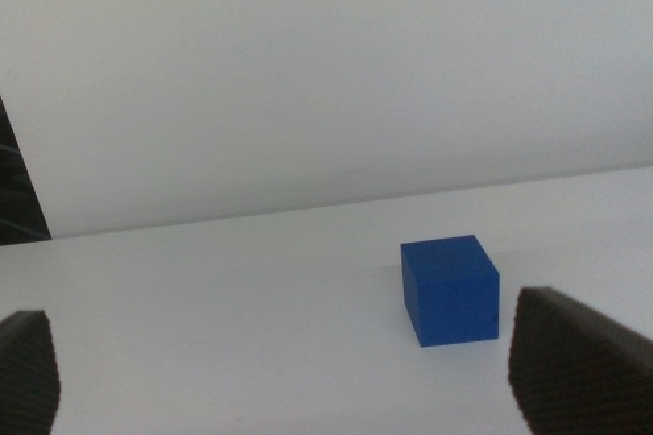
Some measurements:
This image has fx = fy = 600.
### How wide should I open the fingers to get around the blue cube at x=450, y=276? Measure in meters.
0.063 meters.

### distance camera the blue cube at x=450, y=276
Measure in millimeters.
371 millimeters.

